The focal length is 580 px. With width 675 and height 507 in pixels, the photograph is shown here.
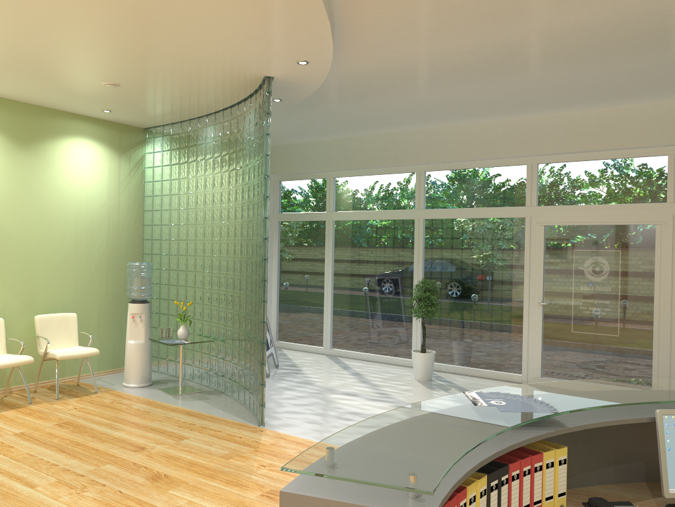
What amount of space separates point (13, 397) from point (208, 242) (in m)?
2.75

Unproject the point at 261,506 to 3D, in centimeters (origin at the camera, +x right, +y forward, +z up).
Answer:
(-50, 386, -167)

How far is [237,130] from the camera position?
6.64 m

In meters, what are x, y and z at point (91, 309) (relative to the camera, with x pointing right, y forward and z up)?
(-3.18, 7.55, -0.73)

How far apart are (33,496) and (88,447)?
985 millimetres

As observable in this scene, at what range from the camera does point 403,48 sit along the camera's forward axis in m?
5.18

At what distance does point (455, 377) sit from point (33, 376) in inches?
210

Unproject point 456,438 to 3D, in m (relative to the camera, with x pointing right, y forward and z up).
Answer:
(0.36, 1.77, -0.56)

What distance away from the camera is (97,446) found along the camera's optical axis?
195 inches

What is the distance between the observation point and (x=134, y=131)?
8038mm

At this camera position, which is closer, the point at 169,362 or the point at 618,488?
the point at 618,488

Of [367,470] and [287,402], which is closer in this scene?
[367,470]

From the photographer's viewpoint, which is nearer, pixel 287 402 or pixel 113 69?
pixel 113 69

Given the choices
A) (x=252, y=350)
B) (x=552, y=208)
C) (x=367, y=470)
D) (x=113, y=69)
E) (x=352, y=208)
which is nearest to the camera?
(x=367, y=470)

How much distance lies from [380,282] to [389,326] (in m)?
0.68

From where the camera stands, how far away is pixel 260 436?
17.5 ft

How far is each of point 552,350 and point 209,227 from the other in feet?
15.2

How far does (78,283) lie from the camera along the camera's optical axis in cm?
741

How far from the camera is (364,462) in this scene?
155 cm

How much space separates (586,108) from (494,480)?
634 centimetres

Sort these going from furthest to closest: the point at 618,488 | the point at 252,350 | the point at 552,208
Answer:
the point at 552,208
the point at 252,350
the point at 618,488

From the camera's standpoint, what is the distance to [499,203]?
7977mm

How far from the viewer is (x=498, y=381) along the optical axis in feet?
25.6
